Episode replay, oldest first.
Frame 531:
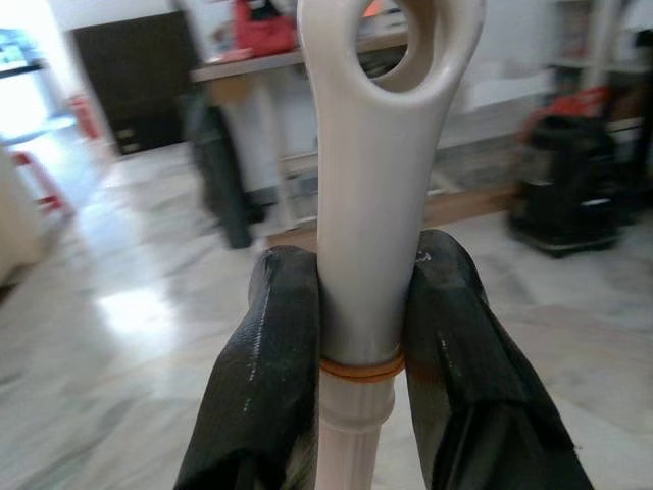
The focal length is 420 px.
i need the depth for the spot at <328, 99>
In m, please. approximately 0.068 meters
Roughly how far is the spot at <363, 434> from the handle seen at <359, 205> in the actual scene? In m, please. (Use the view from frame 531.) approximately 0.067 meters
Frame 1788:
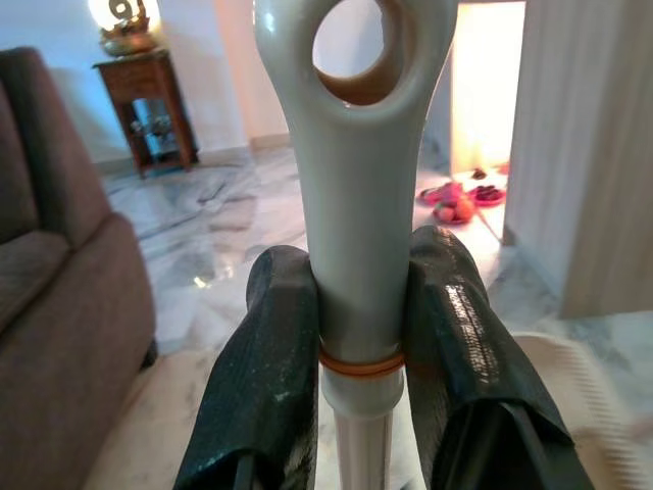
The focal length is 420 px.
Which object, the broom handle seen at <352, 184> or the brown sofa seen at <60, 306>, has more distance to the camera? the brown sofa
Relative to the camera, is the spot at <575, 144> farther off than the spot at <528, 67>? no
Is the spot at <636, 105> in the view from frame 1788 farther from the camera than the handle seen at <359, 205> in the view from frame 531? yes
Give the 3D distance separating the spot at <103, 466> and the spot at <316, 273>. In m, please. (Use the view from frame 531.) approximately 1.089 meters
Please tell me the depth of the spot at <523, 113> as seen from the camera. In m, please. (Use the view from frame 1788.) approximately 1.161 meters
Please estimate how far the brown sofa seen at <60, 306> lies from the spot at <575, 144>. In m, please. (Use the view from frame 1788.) approximately 1.126 meters
